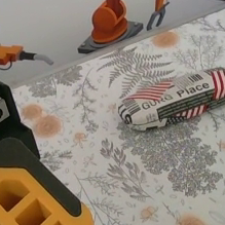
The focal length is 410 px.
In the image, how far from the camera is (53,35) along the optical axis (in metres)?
0.690

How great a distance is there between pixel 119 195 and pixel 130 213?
2.7cm

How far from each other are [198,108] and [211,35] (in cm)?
17.4

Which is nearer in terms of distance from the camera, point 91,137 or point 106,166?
point 106,166

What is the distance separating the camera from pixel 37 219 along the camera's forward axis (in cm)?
13.4

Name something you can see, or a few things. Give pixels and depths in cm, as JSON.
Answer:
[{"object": "printed roll", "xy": [182, 97], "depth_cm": 52.3}]

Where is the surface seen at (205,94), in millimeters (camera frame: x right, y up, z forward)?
(115, 22, 527)

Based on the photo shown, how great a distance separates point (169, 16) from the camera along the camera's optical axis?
0.768 metres

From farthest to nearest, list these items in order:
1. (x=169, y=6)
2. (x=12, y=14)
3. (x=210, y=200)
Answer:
(x=169, y=6)
(x=12, y=14)
(x=210, y=200)

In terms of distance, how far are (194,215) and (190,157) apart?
79 millimetres

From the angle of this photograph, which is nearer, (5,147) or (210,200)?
(5,147)

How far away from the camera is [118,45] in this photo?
66.9 cm

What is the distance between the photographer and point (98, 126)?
0.551 metres

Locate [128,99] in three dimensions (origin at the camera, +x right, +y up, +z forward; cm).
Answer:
(2.1, 1.7, 54.5)

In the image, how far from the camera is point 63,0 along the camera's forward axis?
2.158ft

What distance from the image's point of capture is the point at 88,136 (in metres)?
0.542

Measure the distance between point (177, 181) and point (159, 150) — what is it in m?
0.051

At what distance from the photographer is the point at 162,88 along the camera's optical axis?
546mm
